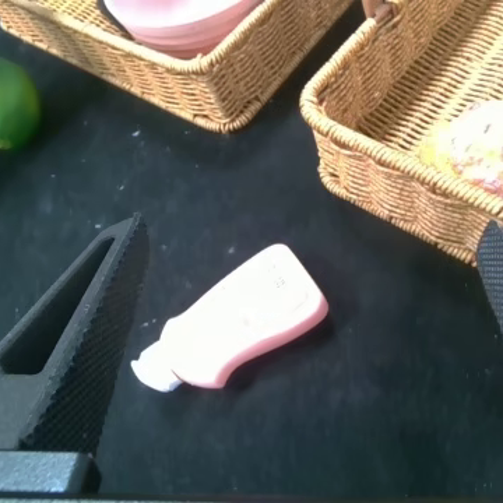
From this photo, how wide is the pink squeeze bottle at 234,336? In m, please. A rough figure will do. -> 0.05 m
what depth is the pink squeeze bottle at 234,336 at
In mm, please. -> 252 mm
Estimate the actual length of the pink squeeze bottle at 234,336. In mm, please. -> 111 mm
